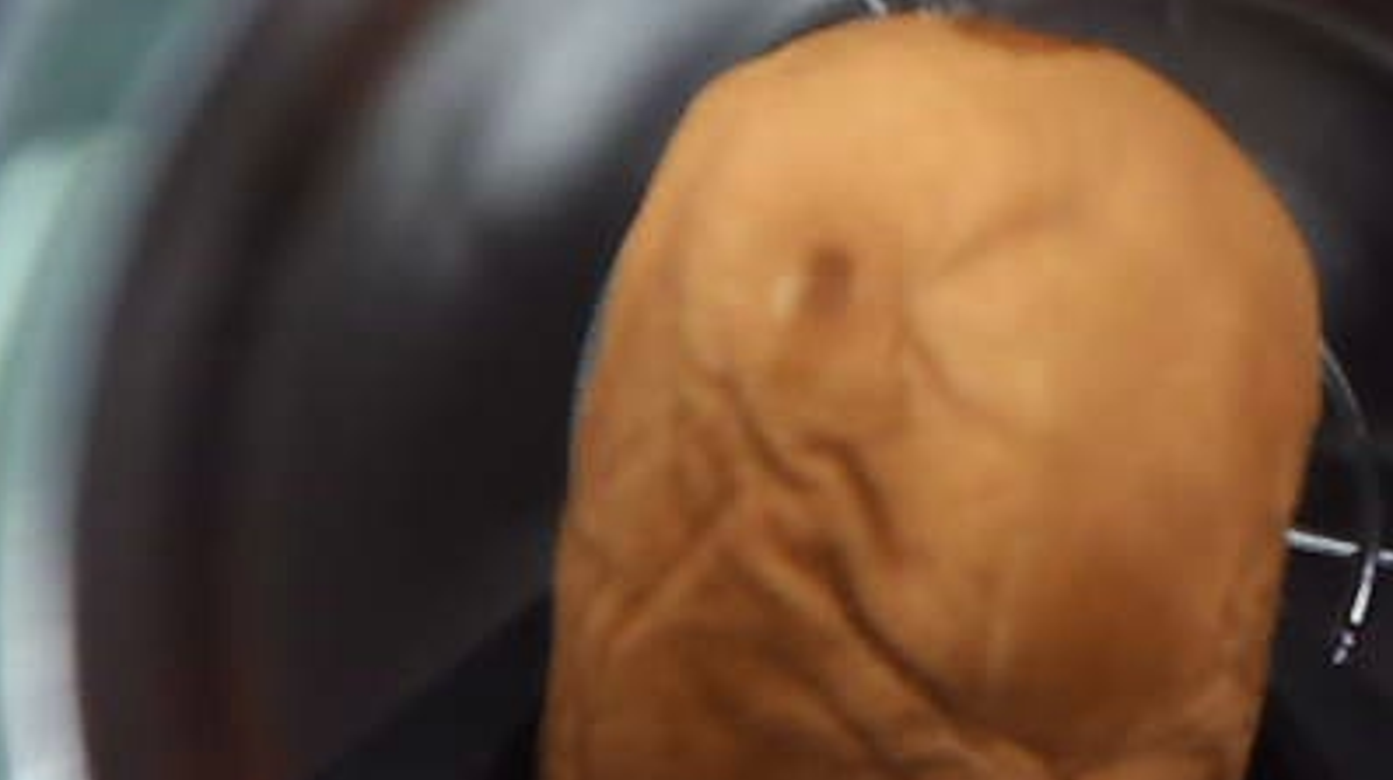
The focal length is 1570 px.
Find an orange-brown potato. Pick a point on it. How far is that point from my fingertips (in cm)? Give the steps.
Where the fingertips would meet: at (887, 622), depth: about 12.3 cm
Orange-brown potato: at (953, 403), depth: about 8.5 cm
Ahead = object depth - fingertip depth = 8.5 - 12.3 = -3.8 cm
Right of the fingertips: about 0.3 cm
Down from the fingertips: about -2.1 cm
Straight-line distance = sqrt(ahead^2 + right^2 + down^2) = sqrt((-3.8)^2 + 0.3^2 + (-2.1)^2) = 4.4 cm
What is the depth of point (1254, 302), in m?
0.091
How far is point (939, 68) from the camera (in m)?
0.094
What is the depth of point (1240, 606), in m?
0.088
